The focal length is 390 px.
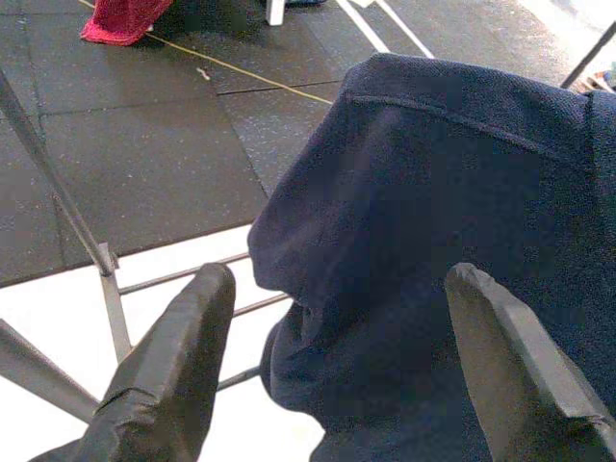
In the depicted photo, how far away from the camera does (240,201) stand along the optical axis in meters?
0.898

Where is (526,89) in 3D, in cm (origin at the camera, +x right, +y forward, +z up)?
(8.6, 15.5, 5.8)

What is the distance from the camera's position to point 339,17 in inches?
55.11

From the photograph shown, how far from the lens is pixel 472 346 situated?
0.089 meters

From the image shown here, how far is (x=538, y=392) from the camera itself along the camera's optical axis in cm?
6.4

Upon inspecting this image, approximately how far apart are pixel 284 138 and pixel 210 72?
0.299 meters

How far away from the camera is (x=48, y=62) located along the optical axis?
3.184 ft

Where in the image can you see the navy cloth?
[433,221]

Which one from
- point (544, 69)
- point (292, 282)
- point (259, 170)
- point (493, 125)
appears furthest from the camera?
point (544, 69)

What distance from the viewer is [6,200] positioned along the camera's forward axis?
0.777 meters

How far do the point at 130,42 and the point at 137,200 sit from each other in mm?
514

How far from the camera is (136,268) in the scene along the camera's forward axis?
784mm

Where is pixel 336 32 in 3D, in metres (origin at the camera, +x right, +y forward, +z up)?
(0.087, 1.344, 0.698)

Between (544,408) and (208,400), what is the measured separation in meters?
0.061

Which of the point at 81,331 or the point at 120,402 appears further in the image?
the point at 81,331

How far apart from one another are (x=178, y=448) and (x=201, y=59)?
1.199 meters

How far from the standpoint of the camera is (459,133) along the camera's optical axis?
17.2 cm

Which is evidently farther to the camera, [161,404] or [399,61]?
[399,61]
